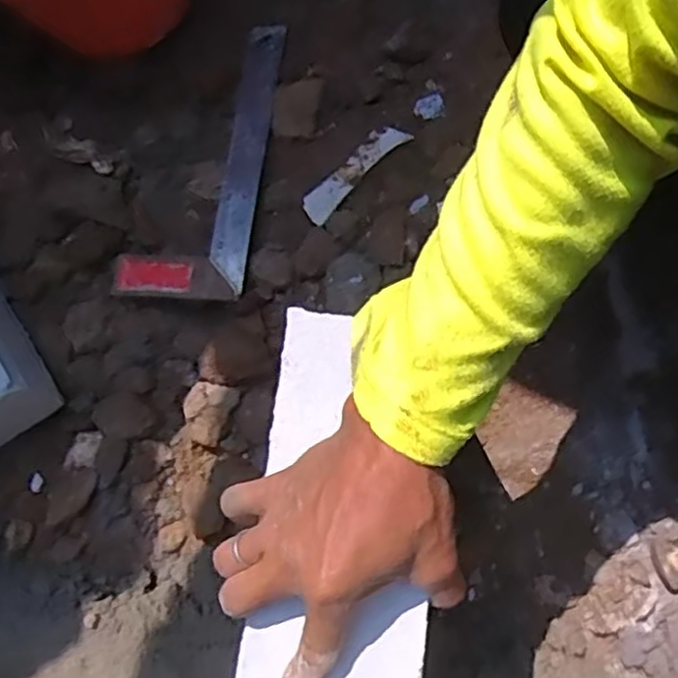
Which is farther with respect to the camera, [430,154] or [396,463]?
[430,154]

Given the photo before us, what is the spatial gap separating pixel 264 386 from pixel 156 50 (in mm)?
348

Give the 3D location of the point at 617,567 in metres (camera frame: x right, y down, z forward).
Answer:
(0.250, 0.203, 0.584)

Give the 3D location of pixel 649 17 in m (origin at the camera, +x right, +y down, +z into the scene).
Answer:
(0.124, -0.127, 0.256)

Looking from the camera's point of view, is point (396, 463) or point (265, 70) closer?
point (396, 463)

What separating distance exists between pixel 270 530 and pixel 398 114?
19.26 inches

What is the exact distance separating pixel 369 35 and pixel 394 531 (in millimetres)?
572

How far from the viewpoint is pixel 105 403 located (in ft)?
2.175

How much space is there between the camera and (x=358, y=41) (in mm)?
727

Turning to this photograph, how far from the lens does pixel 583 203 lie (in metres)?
0.302

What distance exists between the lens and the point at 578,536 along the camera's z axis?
0.593 metres

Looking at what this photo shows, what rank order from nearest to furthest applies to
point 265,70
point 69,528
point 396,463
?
1. point 396,463
2. point 69,528
3. point 265,70

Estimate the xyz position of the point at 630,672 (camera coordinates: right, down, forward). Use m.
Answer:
(0.252, 0.286, 0.563)

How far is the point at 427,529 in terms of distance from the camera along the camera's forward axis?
1.093 ft

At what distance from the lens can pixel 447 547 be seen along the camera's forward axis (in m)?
0.342

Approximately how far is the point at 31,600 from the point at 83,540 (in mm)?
61

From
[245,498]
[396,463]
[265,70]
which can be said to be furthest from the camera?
[265,70]

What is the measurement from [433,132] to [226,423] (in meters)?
0.355

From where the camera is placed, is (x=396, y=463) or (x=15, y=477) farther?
(x=15, y=477)

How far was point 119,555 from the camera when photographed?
2.089ft

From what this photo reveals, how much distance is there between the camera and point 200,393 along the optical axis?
0.643m

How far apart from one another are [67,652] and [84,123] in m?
0.481

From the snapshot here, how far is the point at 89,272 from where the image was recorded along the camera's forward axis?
703 millimetres
